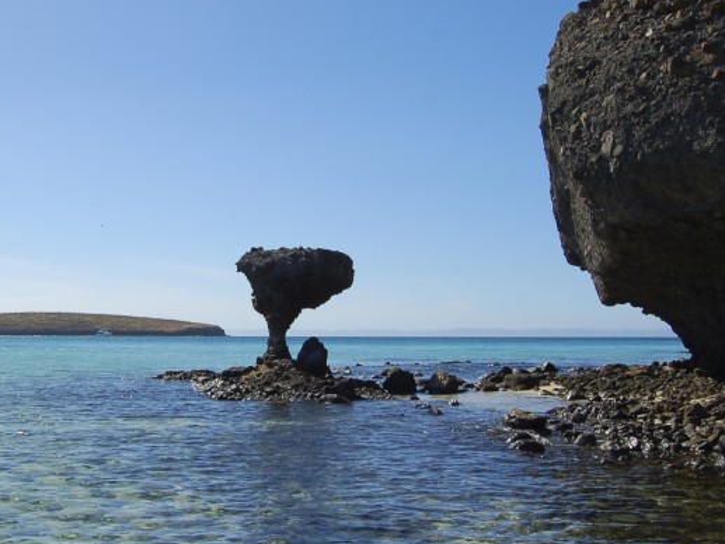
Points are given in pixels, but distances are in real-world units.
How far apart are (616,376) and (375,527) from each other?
33.2m

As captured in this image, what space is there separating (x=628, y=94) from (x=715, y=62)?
2.63 metres

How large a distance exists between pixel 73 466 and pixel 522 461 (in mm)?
11739

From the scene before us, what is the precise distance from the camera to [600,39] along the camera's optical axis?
2984 centimetres

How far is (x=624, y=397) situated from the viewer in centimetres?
3653

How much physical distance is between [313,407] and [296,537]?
25710 mm

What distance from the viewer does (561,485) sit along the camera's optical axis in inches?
737

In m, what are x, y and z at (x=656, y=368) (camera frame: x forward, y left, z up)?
(44.09, -15.16, -4.98)

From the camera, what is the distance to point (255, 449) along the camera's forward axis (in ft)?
82.2

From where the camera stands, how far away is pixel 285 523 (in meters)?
15.0

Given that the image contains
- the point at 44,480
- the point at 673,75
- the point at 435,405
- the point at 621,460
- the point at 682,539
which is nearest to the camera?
the point at 682,539

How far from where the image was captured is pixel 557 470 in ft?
68.4

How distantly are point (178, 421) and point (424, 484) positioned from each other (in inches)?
635

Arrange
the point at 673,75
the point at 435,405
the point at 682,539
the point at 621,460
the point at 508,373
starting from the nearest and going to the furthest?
the point at 682,539
the point at 621,460
the point at 673,75
the point at 435,405
the point at 508,373

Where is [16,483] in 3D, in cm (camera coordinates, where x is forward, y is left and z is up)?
(1818, 781, -477)

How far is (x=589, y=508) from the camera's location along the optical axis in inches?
640

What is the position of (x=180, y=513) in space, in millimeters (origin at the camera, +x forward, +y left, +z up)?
(15440, 3449, -4577)

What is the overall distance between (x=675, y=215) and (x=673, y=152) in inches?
93.7

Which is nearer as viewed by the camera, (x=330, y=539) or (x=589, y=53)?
(x=330, y=539)

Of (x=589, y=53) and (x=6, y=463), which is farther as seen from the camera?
(x=589, y=53)

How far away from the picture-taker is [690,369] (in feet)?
121

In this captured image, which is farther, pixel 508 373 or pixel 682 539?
pixel 508 373

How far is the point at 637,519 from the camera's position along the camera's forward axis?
1529 centimetres
